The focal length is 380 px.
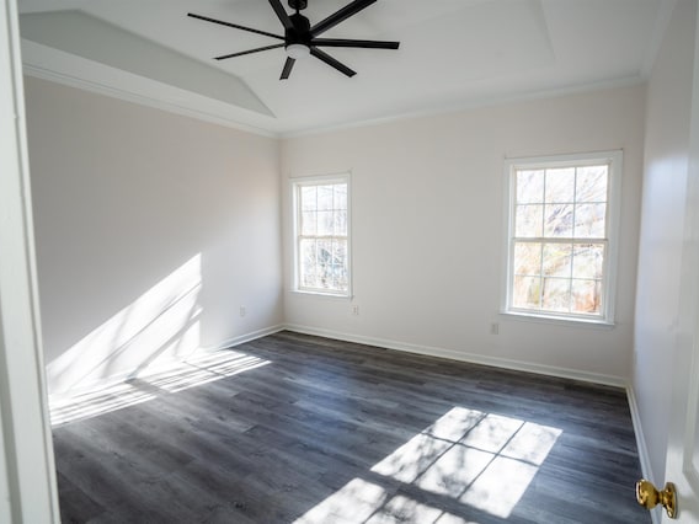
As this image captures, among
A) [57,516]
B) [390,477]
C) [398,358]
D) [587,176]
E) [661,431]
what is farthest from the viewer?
[398,358]

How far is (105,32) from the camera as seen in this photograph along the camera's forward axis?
10.1 feet

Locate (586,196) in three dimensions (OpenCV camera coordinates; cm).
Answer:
(230, -64, 369)

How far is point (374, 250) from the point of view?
4846mm

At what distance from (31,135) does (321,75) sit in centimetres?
253

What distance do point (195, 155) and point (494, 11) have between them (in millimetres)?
3276

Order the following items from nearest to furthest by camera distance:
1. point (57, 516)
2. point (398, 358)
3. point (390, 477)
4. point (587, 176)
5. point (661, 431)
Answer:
1. point (57, 516)
2. point (661, 431)
3. point (390, 477)
4. point (587, 176)
5. point (398, 358)

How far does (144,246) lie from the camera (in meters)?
3.97

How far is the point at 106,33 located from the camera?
3.07 meters

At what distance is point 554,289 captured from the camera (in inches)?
154

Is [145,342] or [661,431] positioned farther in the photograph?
[145,342]

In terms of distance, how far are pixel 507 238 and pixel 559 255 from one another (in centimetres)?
52

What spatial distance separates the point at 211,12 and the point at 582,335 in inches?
167

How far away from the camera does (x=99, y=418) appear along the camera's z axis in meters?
3.09

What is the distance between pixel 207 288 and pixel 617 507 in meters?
4.18

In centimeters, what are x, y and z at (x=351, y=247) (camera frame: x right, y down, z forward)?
(3, -18, 504)

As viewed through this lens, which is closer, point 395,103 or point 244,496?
point 244,496

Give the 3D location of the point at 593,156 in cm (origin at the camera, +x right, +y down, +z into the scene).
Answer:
(227, -98, 353)

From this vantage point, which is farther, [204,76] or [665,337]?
[204,76]

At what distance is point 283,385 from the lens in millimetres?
3692

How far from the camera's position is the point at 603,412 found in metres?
3.06

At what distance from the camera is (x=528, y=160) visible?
3.82 metres

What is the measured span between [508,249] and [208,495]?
11.1 feet
